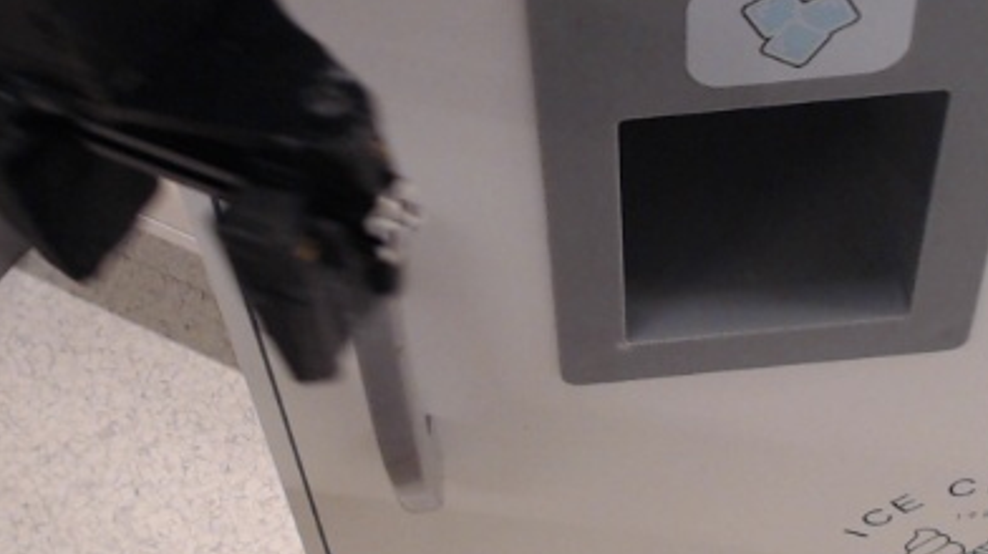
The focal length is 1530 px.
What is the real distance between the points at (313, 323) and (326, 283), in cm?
1.2
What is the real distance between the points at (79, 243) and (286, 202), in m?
0.080
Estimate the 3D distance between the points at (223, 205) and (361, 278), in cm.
4.5
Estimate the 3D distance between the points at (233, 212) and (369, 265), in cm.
4.6
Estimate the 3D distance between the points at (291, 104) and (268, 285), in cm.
3.6
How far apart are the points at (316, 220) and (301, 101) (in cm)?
2.4
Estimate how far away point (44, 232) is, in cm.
27.8
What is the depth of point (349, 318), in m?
0.268
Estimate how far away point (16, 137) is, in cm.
26.6
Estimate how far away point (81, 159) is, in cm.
28.1
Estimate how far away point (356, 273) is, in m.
0.266
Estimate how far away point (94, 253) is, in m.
0.291
